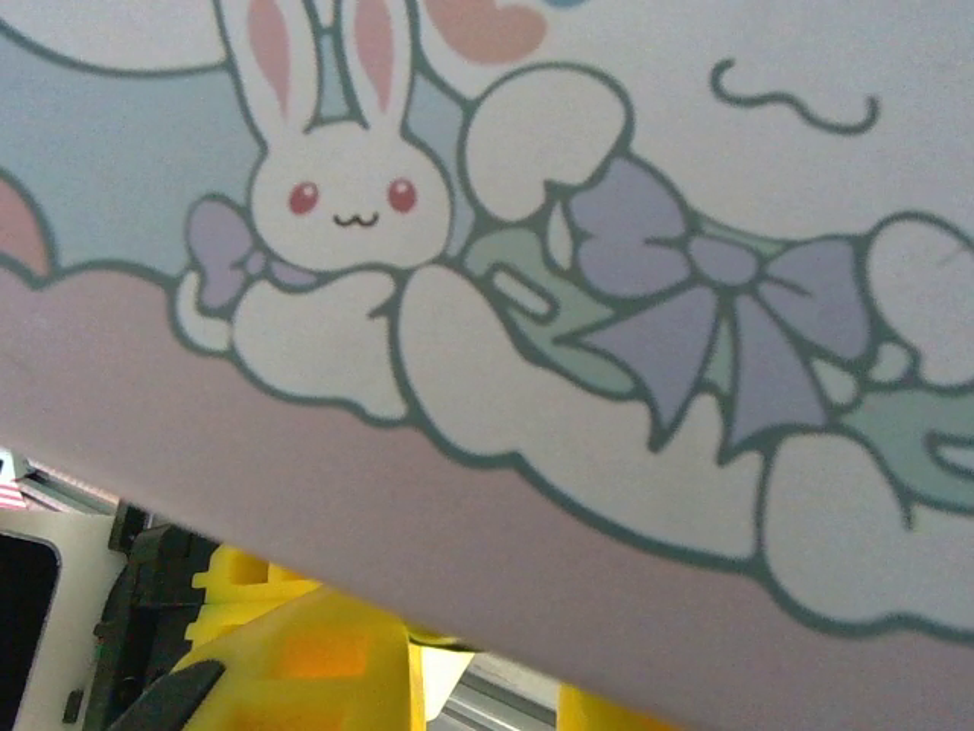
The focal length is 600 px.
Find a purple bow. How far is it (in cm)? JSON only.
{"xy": [793, 308], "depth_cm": 5.2}
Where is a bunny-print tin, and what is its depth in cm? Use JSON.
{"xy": [442, 297], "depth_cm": 5.4}
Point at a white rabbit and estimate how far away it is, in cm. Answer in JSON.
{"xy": [309, 351], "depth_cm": 5.5}
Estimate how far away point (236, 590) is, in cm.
13.5
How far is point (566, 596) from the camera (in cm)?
5.0
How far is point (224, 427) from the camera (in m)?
0.055
